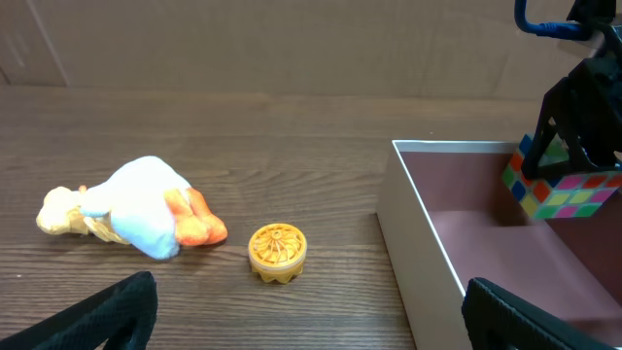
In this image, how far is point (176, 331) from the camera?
0.236 metres

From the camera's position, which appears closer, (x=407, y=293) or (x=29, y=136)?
(x=407, y=293)

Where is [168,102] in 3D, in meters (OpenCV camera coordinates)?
(-0.252, -0.129, 0.549)

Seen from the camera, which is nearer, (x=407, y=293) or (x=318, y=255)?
(x=407, y=293)

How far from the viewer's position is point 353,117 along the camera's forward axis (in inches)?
20.99

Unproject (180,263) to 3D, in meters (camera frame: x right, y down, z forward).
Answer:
(-0.120, 0.079, 0.285)

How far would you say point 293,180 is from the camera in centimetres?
39.0

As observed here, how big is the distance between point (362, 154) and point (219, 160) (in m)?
0.194

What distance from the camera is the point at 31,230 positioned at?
12.14 inches

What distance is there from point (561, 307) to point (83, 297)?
0.399 m

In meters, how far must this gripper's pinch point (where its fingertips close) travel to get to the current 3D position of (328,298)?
0.183

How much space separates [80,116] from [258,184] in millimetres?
346

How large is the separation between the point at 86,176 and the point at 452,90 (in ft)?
2.007

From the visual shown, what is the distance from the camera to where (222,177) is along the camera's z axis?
0.389 meters

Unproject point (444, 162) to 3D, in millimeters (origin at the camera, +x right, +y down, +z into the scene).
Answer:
(129, -13, 307)

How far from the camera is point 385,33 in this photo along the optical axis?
21.27 inches

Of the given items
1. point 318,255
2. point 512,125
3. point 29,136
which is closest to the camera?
point 318,255

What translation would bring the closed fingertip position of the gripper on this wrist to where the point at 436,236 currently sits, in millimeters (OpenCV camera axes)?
(80, 5, 105)

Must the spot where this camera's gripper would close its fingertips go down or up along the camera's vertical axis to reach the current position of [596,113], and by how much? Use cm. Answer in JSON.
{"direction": "up", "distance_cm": 7.4}

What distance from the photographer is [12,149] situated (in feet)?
1.375

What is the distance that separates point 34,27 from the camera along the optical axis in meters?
0.524

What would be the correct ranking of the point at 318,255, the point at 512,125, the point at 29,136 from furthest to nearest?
1. the point at 512,125
2. the point at 29,136
3. the point at 318,255

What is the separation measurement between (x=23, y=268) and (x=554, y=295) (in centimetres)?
46.6

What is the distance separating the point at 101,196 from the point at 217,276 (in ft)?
0.378

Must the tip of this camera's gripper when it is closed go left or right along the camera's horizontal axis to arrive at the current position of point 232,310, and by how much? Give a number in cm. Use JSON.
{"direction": "left", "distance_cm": 6.3}

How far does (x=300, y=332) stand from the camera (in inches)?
9.44

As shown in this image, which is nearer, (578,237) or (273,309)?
(273,309)
